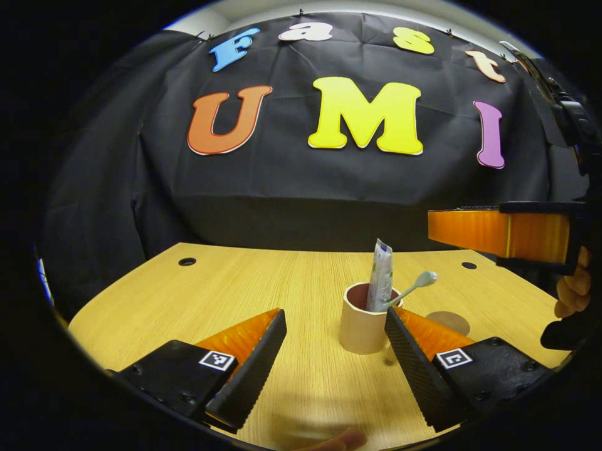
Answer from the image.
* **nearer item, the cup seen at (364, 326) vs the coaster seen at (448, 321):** the cup
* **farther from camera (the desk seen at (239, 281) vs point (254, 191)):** point (254, 191)
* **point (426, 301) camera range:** 304 millimeters
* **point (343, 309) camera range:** 213 millimeters
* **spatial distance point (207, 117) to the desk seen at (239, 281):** 581 millimeters
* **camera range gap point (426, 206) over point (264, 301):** 155 millimeters
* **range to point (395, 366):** 174 millimeters
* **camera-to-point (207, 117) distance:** 523 millimeters
